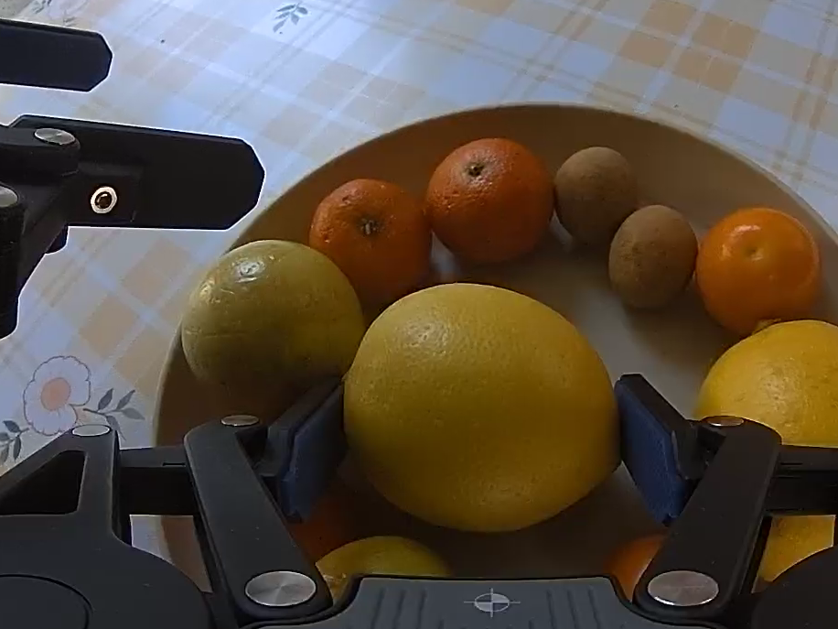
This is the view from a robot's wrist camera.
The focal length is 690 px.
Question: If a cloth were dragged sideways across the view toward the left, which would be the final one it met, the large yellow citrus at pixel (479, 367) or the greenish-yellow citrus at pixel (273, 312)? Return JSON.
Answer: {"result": "the greenish-yellow citrus"}

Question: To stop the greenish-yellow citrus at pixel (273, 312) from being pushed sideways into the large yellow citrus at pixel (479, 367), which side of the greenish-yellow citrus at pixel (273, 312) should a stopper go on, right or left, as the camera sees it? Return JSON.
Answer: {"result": "right"}

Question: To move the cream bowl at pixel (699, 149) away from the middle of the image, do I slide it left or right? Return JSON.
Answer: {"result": "right"}

